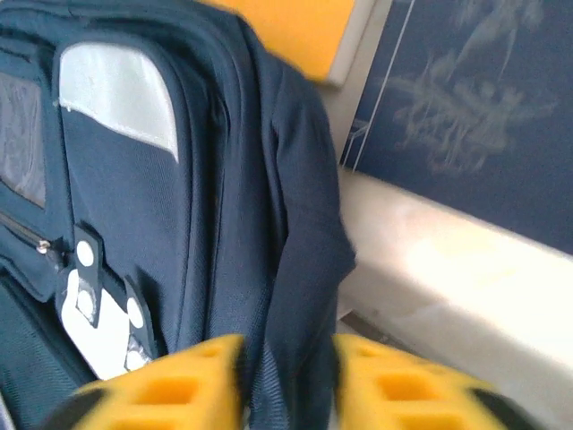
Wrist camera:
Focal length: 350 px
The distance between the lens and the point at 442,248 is 13.9 cm.
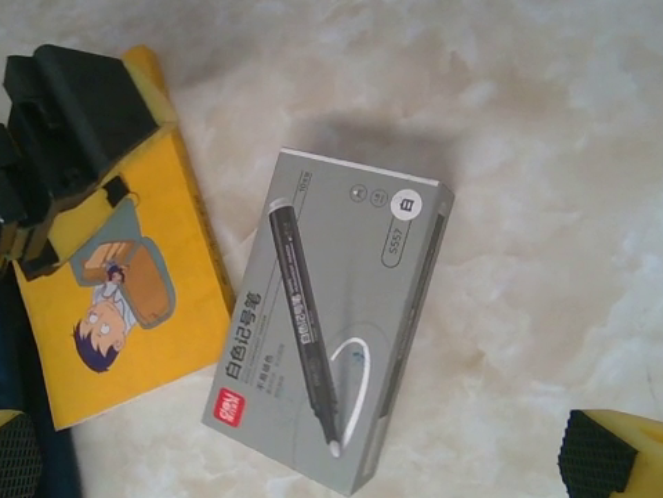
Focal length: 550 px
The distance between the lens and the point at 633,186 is 24.5 cm.
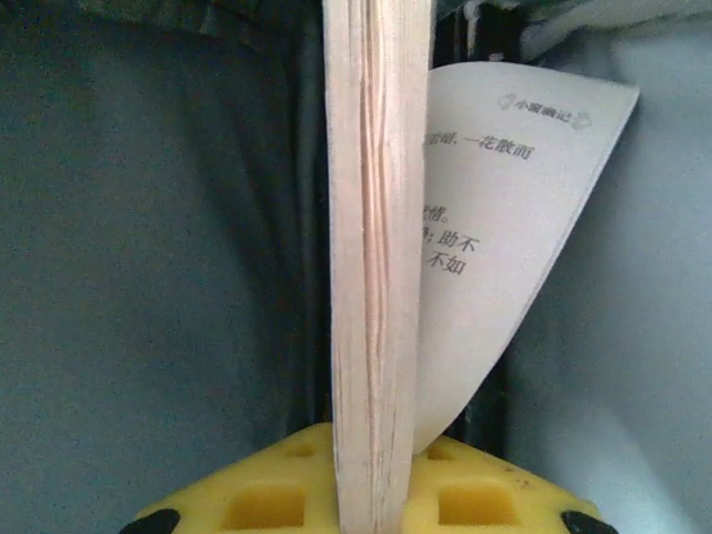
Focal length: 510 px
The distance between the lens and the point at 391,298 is 6.1 cm.
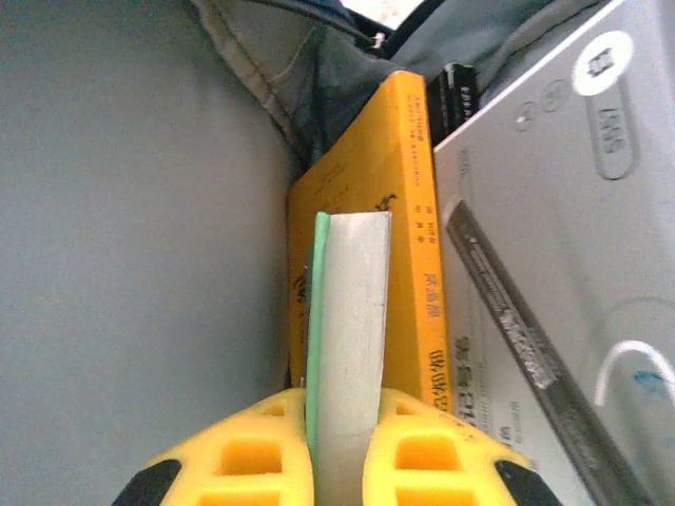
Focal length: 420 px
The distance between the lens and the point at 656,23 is 9.1 cm.
